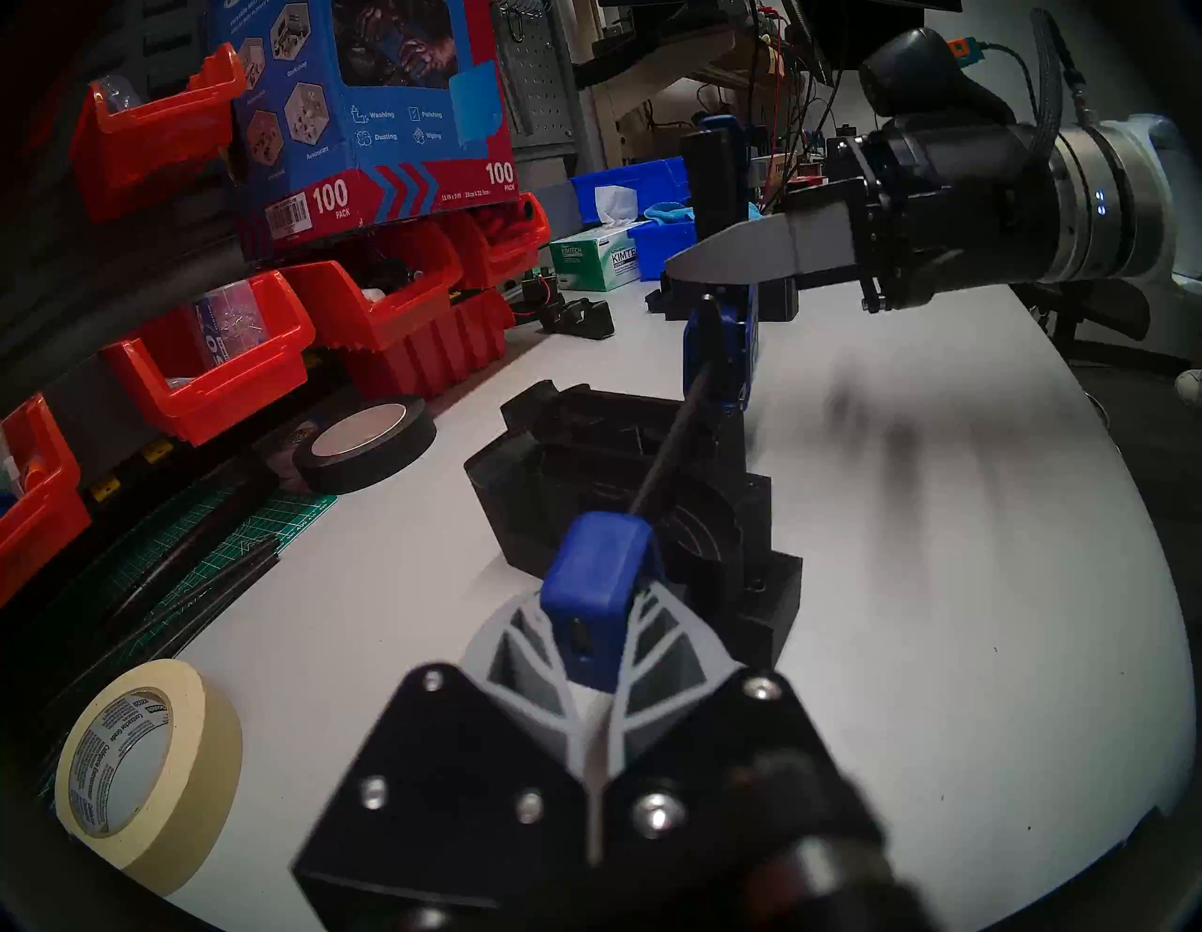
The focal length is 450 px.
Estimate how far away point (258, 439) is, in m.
0.47
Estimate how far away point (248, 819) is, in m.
0.13
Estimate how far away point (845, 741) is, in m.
0.12
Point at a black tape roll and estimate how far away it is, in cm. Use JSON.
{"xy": [366, 441], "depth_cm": 32.7}
